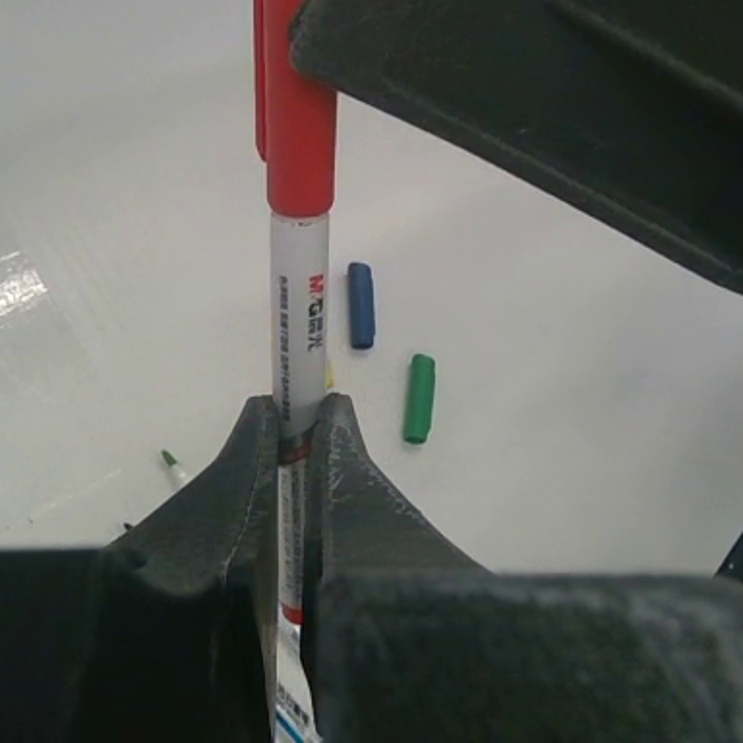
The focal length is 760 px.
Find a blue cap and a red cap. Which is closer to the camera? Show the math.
Blue cap: pixel (360, 304), depth ≈ 36.0 cm
Red cap: pixel (298, 105), depth ≈ 11.5 cm
Comparison: 11.5 < 36.0
Closer to the camera: red cap
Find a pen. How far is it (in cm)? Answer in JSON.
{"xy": [298, 308], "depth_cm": 12.8}
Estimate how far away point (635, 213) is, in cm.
11.3
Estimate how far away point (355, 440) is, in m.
0.12
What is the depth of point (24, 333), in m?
0.29
